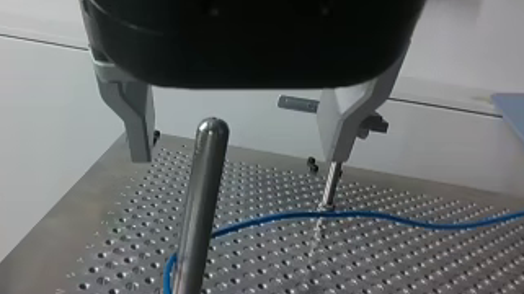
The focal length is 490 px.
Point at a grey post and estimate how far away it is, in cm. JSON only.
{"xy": [214, 129], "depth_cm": 17.3}
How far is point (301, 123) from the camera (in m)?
1.140
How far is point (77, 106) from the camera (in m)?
1.176
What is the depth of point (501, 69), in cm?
125.8
